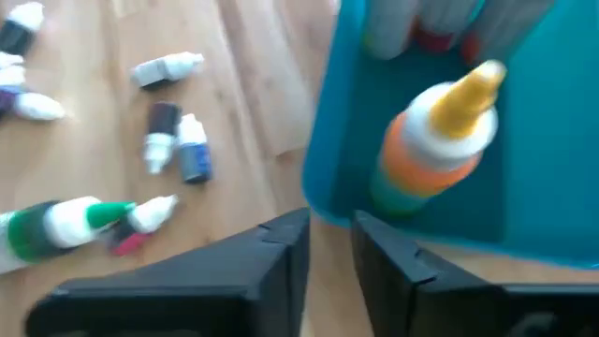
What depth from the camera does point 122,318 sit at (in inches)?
1.41

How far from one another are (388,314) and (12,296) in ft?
0.804

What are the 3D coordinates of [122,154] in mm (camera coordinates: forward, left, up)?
(217, 132, 10)

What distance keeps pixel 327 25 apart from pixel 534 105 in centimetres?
15.5

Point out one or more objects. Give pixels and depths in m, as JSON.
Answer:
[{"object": "orange-yellow bottle", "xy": [438, 141], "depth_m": 0.096}]

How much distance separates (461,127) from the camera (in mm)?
90

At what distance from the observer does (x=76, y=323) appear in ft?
0.118

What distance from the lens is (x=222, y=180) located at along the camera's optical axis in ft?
0.672

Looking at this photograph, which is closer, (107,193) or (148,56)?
(107,193)

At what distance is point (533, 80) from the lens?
20.1cm

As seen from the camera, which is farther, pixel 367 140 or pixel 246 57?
pixel 246 57

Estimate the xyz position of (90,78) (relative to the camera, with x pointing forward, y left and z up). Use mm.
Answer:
(241, 172, 72)

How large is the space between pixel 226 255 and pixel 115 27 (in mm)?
279

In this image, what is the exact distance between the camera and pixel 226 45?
0.239 meters

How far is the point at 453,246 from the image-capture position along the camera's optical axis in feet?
0.583

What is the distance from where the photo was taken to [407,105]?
0.680ft

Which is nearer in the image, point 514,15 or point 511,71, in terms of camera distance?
point 514,15

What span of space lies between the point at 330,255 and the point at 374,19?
148 mm
